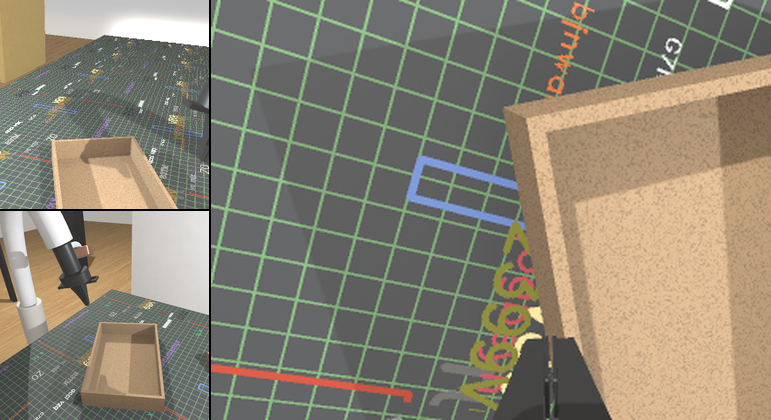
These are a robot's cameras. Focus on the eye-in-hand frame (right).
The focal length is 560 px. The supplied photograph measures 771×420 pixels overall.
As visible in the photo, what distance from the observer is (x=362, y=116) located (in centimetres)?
21.2

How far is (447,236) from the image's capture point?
9.04 inches

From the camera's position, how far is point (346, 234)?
223mm

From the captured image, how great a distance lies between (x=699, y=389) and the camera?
269mm

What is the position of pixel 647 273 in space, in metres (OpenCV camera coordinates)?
(0.071, 0.029, 0.247)

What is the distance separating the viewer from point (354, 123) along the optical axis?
213 mm

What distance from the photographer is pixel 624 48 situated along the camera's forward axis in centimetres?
22.1

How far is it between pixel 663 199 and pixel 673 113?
37mm

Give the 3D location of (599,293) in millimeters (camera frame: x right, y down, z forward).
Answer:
(49, 37, 245)

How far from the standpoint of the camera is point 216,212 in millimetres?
213

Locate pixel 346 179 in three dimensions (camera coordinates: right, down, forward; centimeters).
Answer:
(-5.3, -1.1, 21.7)

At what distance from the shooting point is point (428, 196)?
22.4 centimetres

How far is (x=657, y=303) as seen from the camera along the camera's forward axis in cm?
25.2
